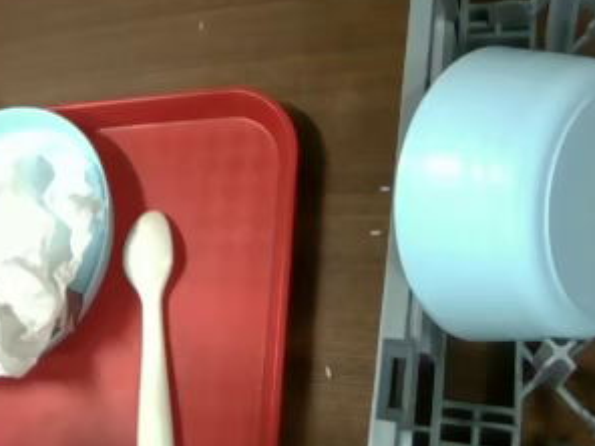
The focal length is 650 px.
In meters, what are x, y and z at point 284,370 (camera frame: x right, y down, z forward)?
(-0.008, 0.080, 0.351)

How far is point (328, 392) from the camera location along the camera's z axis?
340 millimetres

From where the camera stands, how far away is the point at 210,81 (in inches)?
16.71

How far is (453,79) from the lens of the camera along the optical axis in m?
0.233

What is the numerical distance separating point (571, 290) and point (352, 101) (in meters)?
0.203

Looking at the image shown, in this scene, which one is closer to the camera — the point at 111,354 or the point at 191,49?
the point at 111,354

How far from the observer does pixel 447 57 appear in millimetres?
313

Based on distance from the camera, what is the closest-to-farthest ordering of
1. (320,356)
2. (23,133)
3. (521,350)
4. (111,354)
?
(521,350) < (320,356) < (111,354) < (23,133)

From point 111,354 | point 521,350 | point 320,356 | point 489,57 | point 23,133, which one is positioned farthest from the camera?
point 23,133

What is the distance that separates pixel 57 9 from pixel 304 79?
218mm

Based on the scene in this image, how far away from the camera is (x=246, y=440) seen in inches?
13.48

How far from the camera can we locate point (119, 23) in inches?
18.24

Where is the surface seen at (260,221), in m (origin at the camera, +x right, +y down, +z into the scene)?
(-0.022, -0.001, 0.379)

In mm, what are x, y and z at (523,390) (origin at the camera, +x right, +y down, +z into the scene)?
(101, 76, 299)

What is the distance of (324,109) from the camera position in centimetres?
39.3

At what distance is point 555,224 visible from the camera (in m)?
0.218

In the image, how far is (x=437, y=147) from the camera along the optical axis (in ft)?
0.733

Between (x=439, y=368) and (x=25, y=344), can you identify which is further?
(x=25, y=344)

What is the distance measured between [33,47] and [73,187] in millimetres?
149

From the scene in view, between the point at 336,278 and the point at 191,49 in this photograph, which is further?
the point at 191,49

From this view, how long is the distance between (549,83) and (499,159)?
0.037 m

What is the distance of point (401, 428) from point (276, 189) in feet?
0.587

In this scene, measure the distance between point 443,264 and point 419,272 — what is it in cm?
1.0
